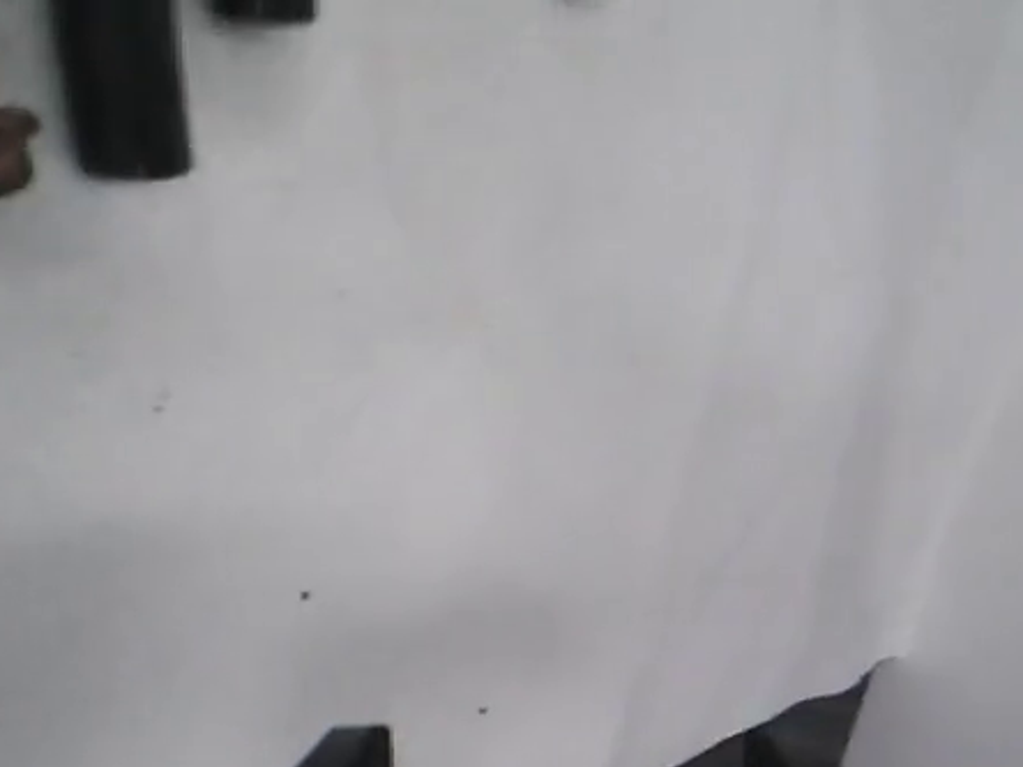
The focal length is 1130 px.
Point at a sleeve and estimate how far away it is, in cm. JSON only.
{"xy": [120, 88], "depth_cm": 15.8}
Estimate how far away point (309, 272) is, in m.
0.207
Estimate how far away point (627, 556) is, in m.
0.335
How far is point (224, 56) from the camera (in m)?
0.180
